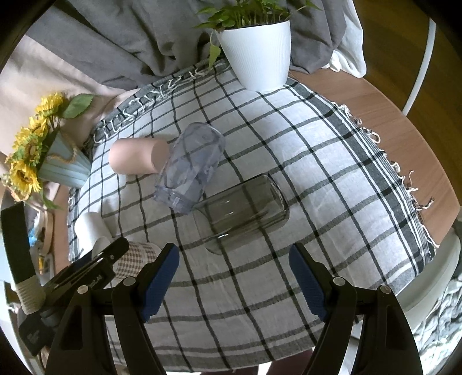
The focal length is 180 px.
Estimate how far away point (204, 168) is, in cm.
22.7
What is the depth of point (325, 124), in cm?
25.2
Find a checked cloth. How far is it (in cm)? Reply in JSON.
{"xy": [234, 310], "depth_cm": 18.9}
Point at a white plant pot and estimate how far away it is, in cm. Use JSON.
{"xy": [257, 52], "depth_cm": 22.1}
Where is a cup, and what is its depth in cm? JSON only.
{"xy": [230, 219], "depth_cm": 23.5}
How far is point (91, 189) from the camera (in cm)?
35.1
